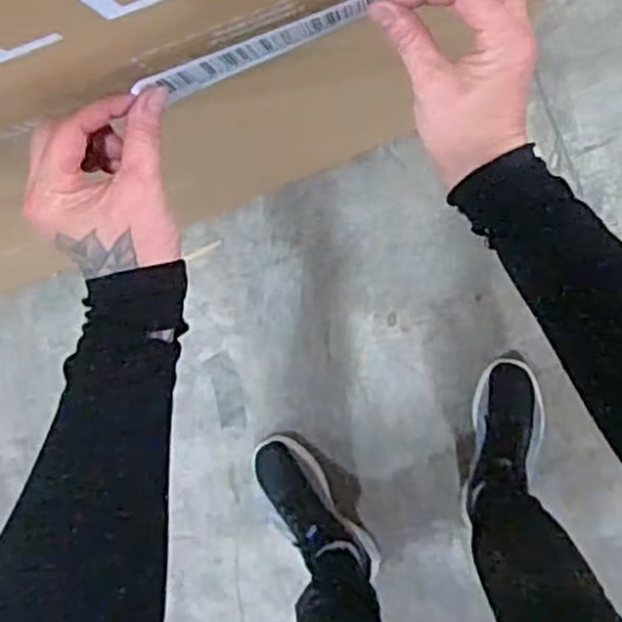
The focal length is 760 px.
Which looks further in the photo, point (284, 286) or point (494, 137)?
point (284, 286)

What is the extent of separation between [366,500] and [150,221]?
37.26 inches

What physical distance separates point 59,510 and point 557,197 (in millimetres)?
304

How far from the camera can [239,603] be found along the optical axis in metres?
1.31

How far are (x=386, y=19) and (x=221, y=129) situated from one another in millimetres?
822

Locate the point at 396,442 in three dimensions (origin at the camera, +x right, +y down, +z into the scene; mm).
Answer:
(135, 194, 1266)

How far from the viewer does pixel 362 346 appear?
124.7cm

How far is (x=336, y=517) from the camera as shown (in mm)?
1215

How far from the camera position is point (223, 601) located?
4.341 feet

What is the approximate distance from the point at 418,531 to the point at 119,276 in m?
0.97

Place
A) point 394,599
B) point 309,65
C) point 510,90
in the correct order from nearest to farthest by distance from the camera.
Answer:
1. point 510,90
2. point 309,65
3. point 394,599

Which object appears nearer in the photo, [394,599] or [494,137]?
[494,137]

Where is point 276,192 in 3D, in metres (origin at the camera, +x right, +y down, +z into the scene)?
(-0.056, -0.195, 1.218)

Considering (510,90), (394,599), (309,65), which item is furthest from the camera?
(394,599)

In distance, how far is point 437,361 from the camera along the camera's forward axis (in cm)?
122.8

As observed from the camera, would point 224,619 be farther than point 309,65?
Yes

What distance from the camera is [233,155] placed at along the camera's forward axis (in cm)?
120.5

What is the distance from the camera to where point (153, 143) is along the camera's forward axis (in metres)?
0.42

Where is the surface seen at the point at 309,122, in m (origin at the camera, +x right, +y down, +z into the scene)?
(-0.002, -0.303, 1.189)

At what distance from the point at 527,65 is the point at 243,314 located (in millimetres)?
907

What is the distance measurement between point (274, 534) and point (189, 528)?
0.14m

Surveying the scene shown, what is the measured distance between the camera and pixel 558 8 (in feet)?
3.64

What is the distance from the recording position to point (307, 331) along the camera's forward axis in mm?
1253
